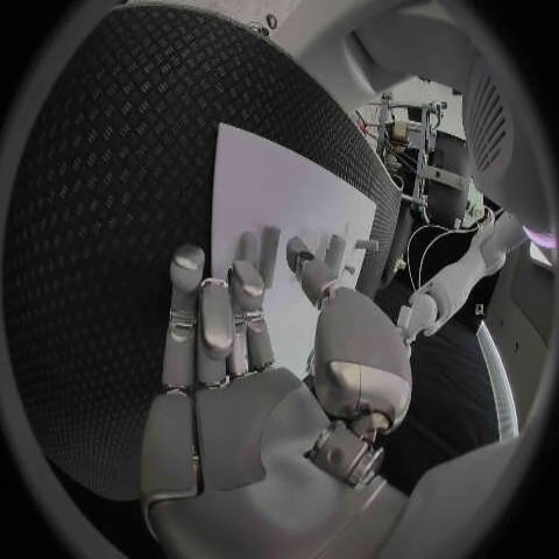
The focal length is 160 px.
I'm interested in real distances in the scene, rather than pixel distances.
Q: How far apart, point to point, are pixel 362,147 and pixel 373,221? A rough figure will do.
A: 18 cm.
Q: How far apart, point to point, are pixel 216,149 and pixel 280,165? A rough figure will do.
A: 6 cm.
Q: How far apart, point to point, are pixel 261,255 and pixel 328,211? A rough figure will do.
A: 12 cm.
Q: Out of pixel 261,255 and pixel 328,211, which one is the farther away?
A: Pixel 328,211.
